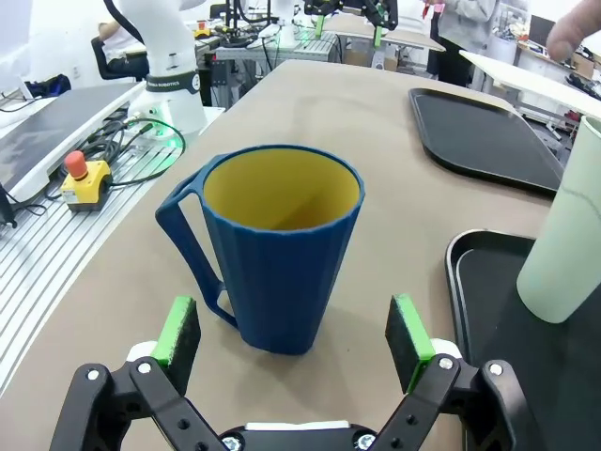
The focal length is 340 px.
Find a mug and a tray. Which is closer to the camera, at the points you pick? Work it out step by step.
Mug: pixel (280, 206), depth ≈ 20.8 cm
Tray: pixel (474, 138), depth ≈ 49.9 cm
Comparison: 20.8 < 49.9
Closer to the camera: mug
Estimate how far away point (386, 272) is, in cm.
27.7
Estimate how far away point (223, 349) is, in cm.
21.7
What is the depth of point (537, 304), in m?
0.23
